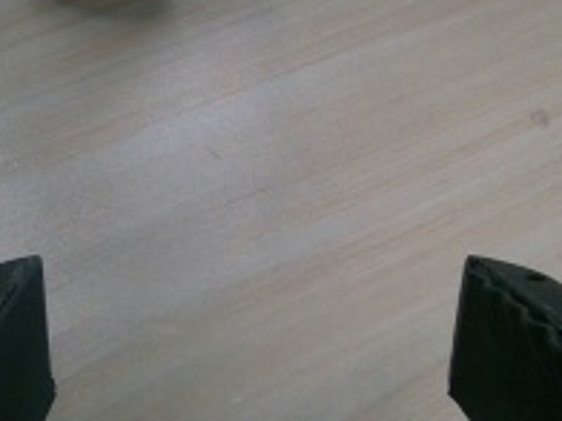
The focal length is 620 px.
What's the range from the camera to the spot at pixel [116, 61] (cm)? 14.9 cm
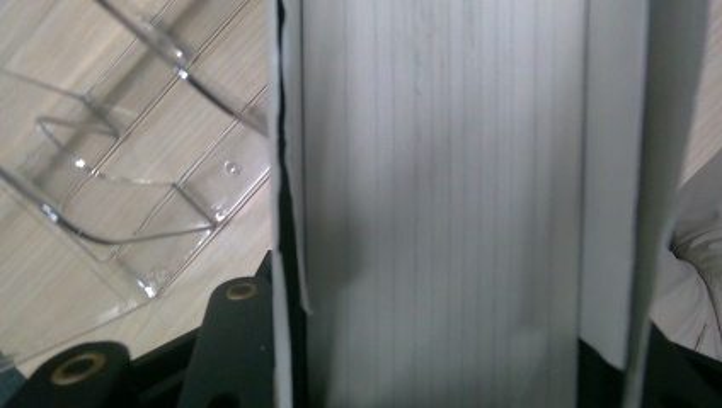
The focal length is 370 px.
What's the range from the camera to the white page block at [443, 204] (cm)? 6.4 cm
